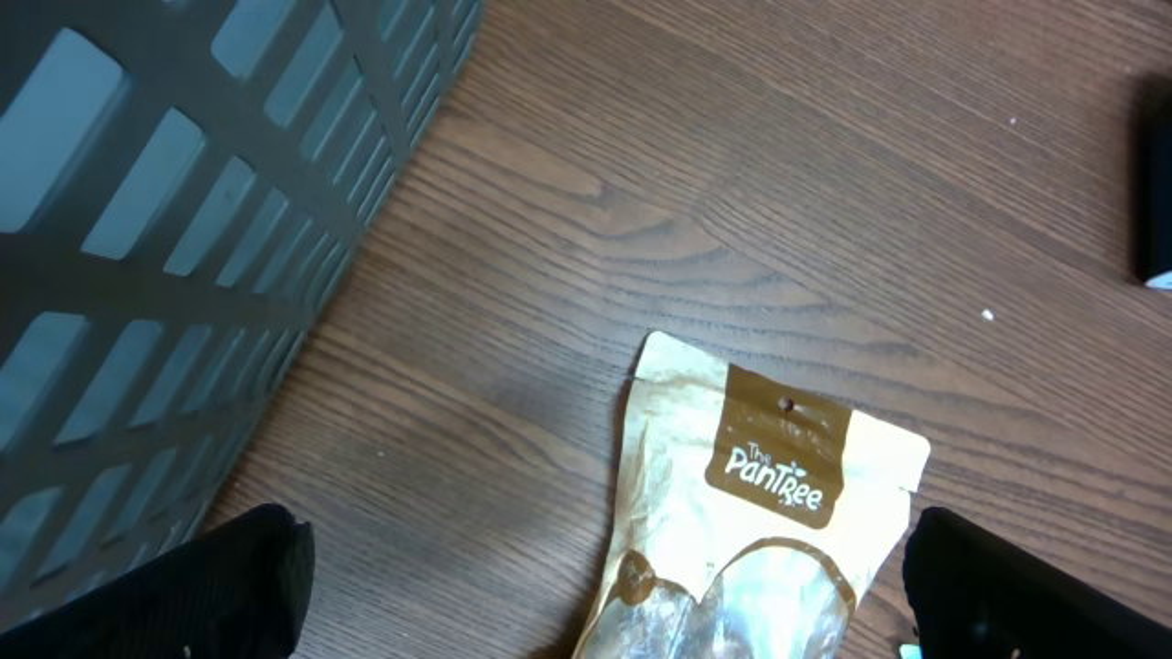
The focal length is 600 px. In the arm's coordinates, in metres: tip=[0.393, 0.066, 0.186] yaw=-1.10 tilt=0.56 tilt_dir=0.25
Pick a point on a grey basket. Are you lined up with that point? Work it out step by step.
Grey basket: pixel (213, 119)
Where the gripper would land: (532, 435)
Error right in the picture ~ -0.068 m
Error up in the picture ~ 0.075 m
Picture right, in the arm's axes = (cos(yaw), sin(yaw)) = (cos(-1.10), sin(-1.10)) = (0.454, -0.891)
Picture up, in the arm's axes = (-sin(yaw), cos(yaw)) = (0.891, 0.454)
Move = error right * picture right + error up * picture up = -0.068 * (0.454, -0.891) + 0.075 * (0.891, 0.454) = (0.036, 0.095) m
Goal = tip + move = (0.393, 0.066) + (0.036, 0.095) = (0.429, 0.161) m
Distance to move = sqrt(0.036**2 + 0.095**2) = 0.102 m
Lined up (within 0.02 m)? 0.102 >= 0.02, so no
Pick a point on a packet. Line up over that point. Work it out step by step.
Packet: pixel (771, 476)
Where the gripper would land: (532, 435)
Error right in the picture ~ 0.111 m
Error up in the picture ~ -0.017 m
Picture right, in the arm's axes = (cos(yaw), sin(yaw)) = (cos(-1.10), sin(-1.10)) = (0.454, -0.891)
Picture up, in the arm's axes = (-sin(yaw), cos(yaw)) = (0.891, 0.454)
Move = error right * picture right + error up * picture up = 0.111 * (0.454, -0.891) + (-0.017) * (0.891, 0.454) = (0.035, -0.107) m
Goal = tip + move = (0.393, 0.066) + (0.035, -0.107) = (0.428, -0.041) m
Distance to move = sqrt(0.035**2 + (-0.107)**2) = 0.113 m
Lined up before the move (within 0.02 m)? 0.113 >= 0.02, so no
